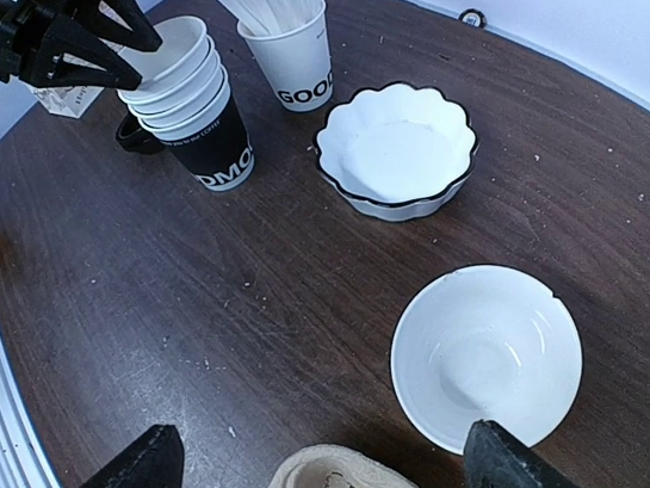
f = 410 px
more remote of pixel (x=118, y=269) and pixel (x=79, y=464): Pixel (x=118, y=269)
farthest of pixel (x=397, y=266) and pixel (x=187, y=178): Pixel (x=187, y=178)
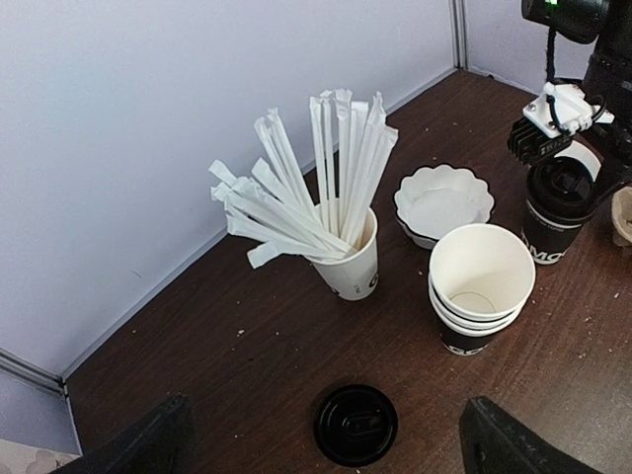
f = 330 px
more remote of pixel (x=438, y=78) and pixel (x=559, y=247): Pixel (x=438, y=78)
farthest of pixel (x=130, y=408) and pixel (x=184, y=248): Pixel (x=184, y=248)
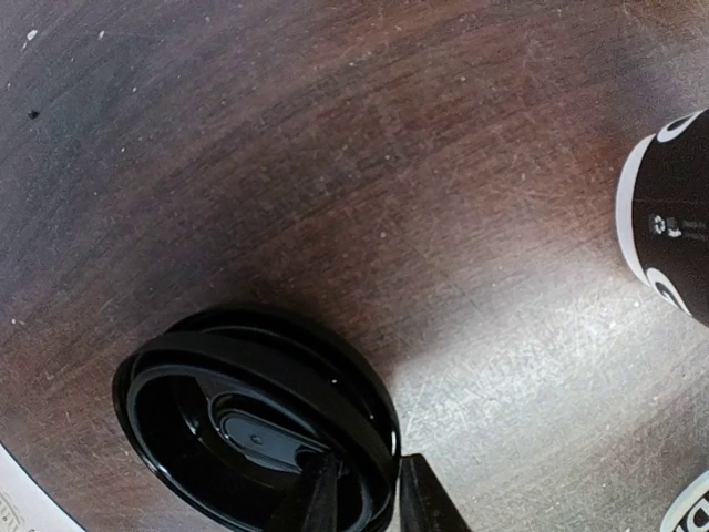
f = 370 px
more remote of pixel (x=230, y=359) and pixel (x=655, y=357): Pixel (x=655, y=357)
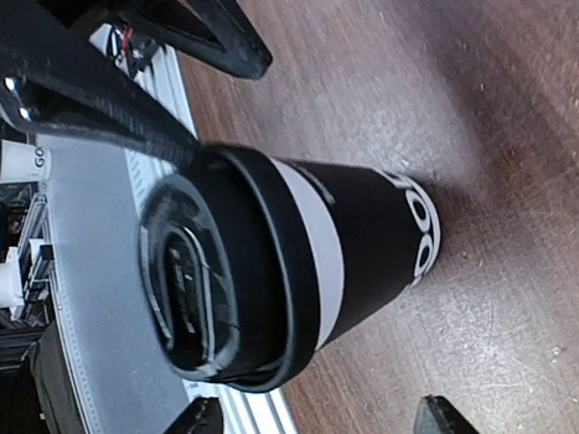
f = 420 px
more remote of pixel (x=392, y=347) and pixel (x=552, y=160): Pixel (x=392, y=347)
